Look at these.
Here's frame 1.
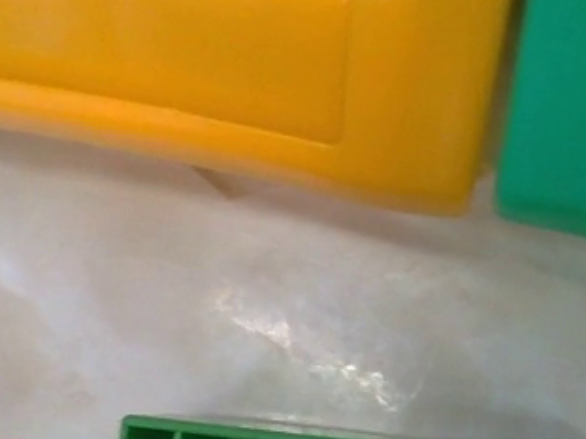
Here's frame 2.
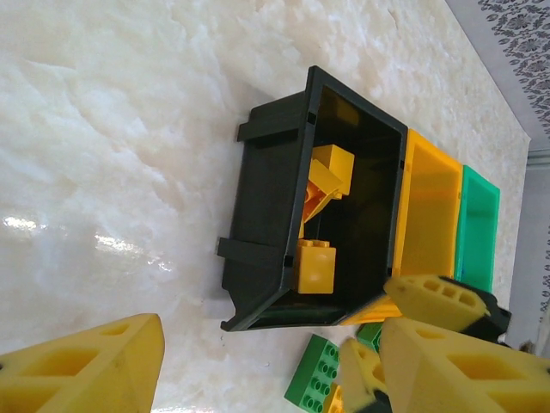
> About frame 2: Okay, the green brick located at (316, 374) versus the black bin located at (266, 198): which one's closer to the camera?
The black bin
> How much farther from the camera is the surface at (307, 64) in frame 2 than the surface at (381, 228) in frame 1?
20.3 cm
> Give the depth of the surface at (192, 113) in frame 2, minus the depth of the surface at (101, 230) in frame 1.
11.8 cm
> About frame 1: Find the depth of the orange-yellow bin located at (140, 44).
8.9 cm
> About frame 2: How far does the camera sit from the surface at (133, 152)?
22.0 cm
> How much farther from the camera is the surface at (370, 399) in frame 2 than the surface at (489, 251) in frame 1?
6.1 cm
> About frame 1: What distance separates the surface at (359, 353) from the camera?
11.2 cm
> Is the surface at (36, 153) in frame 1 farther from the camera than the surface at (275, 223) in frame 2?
No
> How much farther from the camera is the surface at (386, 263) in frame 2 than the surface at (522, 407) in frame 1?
16.6 cm
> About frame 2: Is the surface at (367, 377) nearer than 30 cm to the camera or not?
Yes
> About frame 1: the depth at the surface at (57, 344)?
12.4 cm
